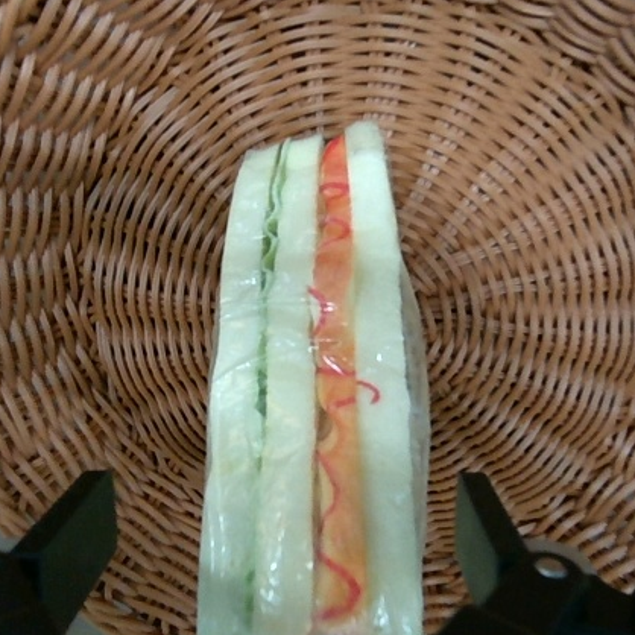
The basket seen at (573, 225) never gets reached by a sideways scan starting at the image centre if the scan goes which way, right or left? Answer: left
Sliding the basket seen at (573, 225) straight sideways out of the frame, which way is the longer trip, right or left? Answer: left
